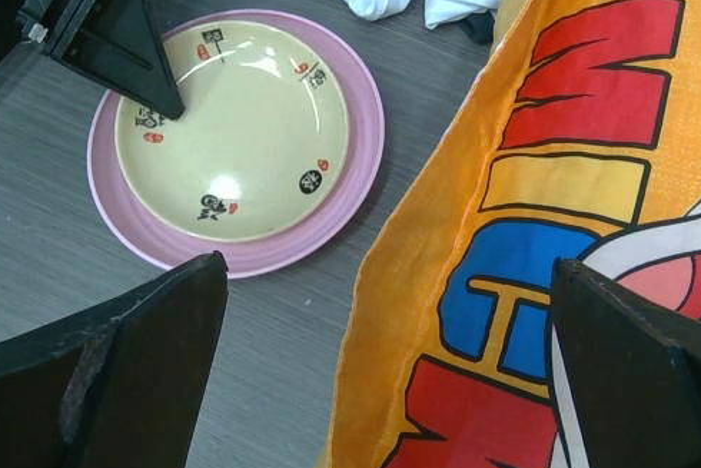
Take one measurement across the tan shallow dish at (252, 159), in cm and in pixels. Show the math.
Actual size: about 15.6 cm
Opposite edges: (166, 224), (302, 43)
Size in the image = sqrt((302 - 166)^2 + (224 - 43)^2) = 226 px
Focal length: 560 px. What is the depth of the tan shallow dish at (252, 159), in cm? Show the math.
Depth = focal length * actual size / size in the image = 560 * 15.6 / 226 = 38.7 cm
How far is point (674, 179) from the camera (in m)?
0.205
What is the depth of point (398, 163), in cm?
39.4
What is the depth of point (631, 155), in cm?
21.4
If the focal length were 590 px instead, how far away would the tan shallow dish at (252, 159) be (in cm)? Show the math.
Depth = focal length * actual size / size in the image = 590 * 15.6 / 226 = 40.7 cm
